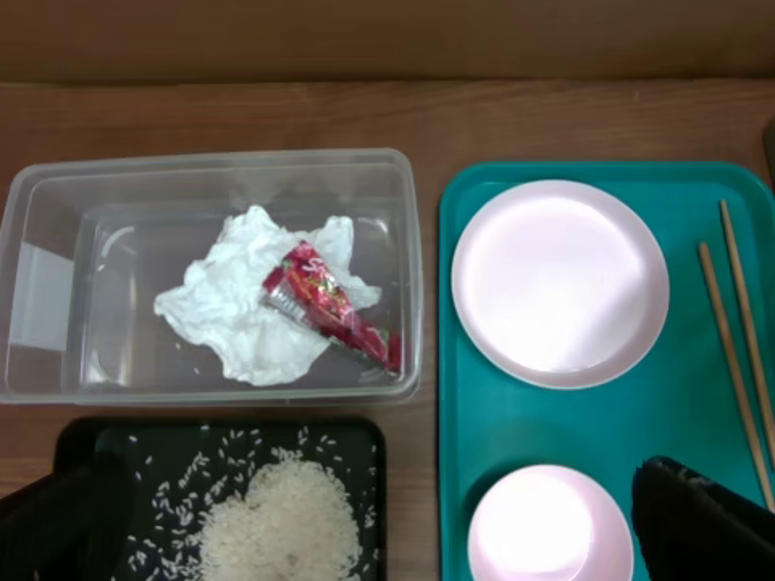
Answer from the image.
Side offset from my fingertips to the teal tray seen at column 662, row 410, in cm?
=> 23.7cm to the right
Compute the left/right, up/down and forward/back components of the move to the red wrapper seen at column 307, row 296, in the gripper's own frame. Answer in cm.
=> 6.4cm to the left / 11.9cm down / 31.1cm forward
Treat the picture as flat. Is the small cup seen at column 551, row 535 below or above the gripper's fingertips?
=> below
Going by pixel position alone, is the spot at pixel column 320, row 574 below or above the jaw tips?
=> below
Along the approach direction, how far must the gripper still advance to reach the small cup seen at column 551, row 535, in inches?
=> roughly 8.7in
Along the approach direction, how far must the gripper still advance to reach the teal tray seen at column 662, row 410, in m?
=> roughly 0.287m
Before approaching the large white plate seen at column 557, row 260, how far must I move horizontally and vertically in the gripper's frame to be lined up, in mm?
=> 156mm to the right / 113mm down
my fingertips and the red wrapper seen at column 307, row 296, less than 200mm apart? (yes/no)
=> no
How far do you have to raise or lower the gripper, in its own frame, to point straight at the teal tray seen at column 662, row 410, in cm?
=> 21.6cm down
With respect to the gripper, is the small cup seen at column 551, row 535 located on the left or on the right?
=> right
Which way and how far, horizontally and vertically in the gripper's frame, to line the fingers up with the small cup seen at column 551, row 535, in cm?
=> 13.3cm to the right / 29.0cm down
